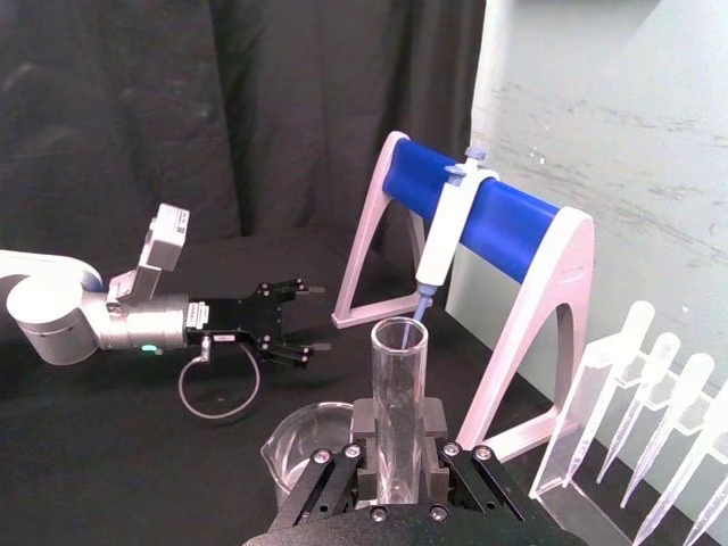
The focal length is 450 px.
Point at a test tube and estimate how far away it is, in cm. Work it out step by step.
Pixel: (397, 398)
Edges: (373, 410), (422, 410)
Size in pixels = 422 - 373 = 49 px
Actual size: about 1.5 cm
Distance from the camera = focal length * actual size / size in pixels = 450 * 1.5 / 49 = 13.8 cm
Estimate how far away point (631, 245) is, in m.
0.708
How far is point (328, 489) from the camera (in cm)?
12.2
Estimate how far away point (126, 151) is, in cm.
73.0
